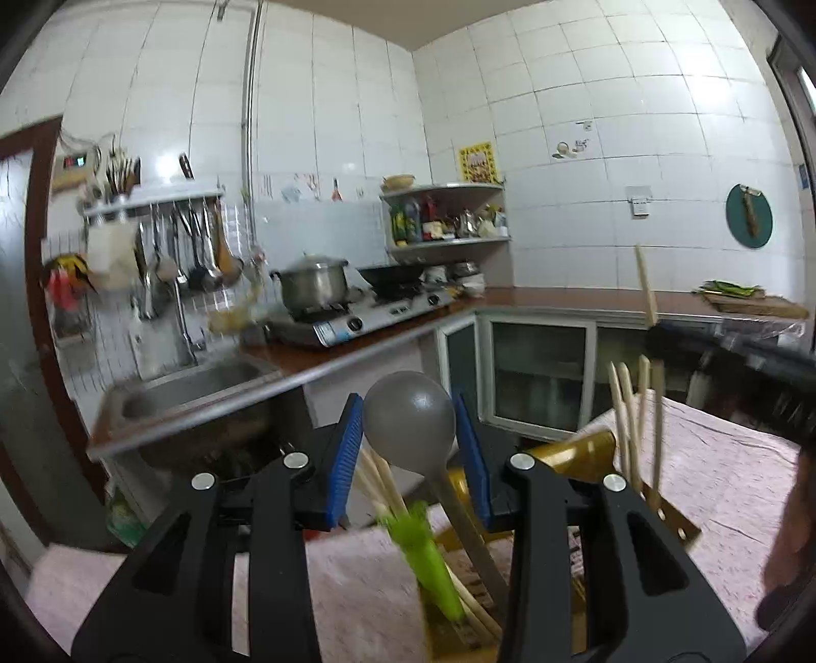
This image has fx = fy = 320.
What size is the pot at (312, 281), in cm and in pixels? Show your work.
Real span ≈ 23.0 cm
Edge pixels: (281, 286), (345, 276)
Span in pixels = sqrt((345 - 281)^2 + (286 - 276)^2) = 65 px
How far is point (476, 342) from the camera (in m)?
1.458
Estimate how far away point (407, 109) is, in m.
1.857
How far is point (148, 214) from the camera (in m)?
0.800
